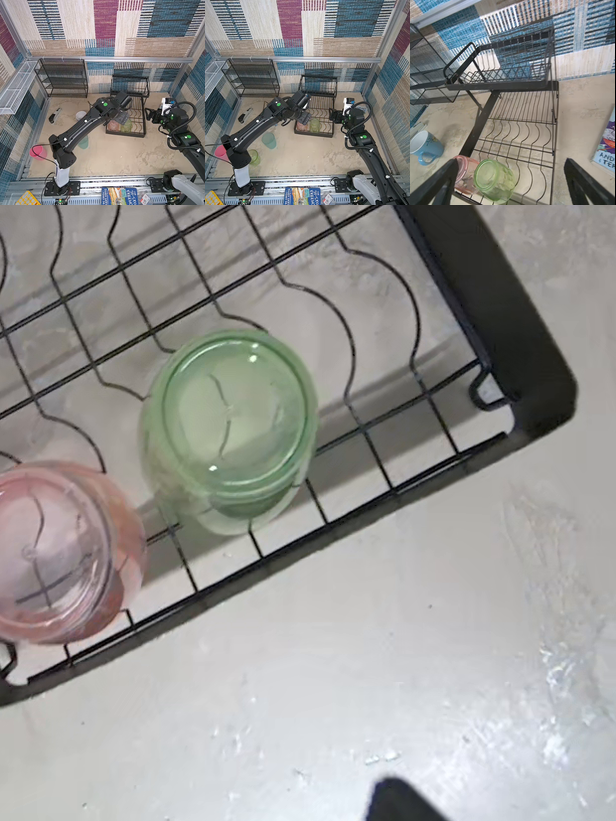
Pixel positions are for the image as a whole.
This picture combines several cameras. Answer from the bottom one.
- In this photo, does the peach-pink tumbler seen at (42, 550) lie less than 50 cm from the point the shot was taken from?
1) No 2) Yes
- 2
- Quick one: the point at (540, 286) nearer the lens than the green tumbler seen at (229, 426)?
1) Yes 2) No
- 2
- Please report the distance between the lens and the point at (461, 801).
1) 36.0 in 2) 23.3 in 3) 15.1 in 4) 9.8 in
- 3
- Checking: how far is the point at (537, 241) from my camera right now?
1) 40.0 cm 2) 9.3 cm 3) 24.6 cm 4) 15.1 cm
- 1
